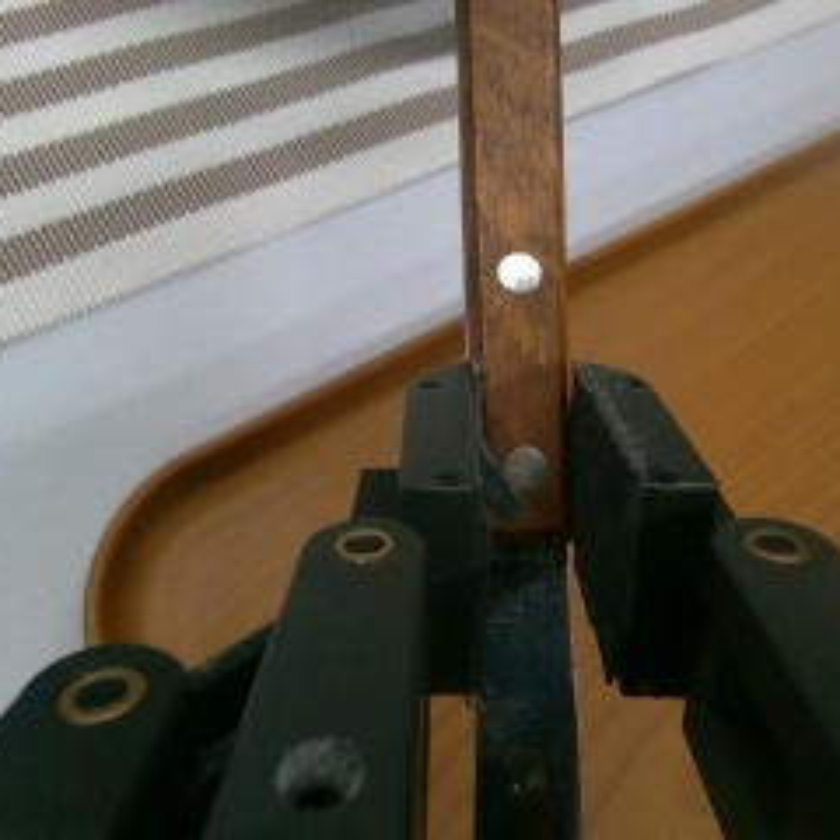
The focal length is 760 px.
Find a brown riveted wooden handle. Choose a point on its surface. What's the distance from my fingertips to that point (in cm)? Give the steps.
Where the fingertips would meet: pixel (512, 433), depth ≈ 11.2 cm
Brown riveted wooden handle: pixel (523, 194), depth ≈ 9.9 cm
Ahead = object depth - fingertip depth = 9.9 - 11.2 = -1.3 cm
Right of the fingertips ≈ 0.0 cm
Down from the fingertips ≈ -3.2 cm
Total distance = sqrt(ahead^2 + right^2 + down^2) = sqrt((-1.3)^2 + 0.0^2 + (-3.2)^2) = 3.5 cm
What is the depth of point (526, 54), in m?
0.101
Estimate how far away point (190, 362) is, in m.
0.180
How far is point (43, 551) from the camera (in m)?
0.157
